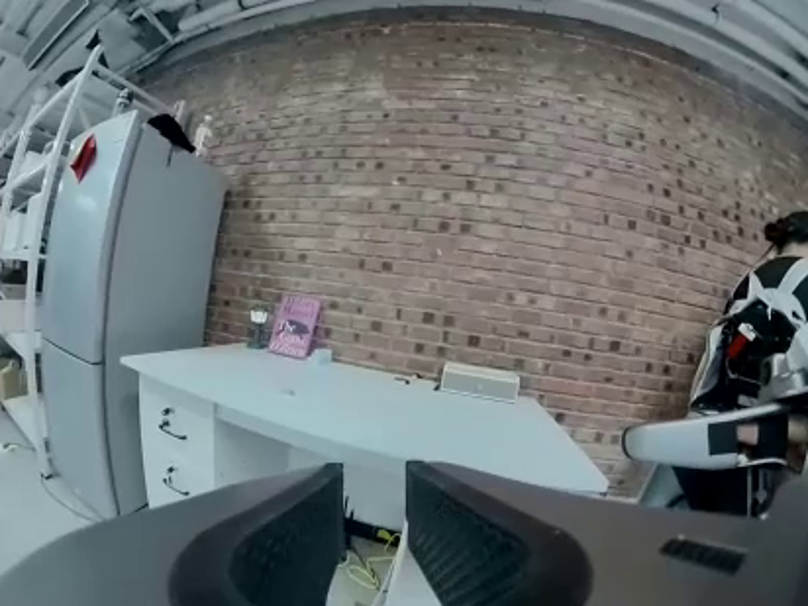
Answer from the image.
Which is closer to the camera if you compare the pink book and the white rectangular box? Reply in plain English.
Looking at the pink book and the white rectangular box, what sits nearer the lens is the white rectangular box.
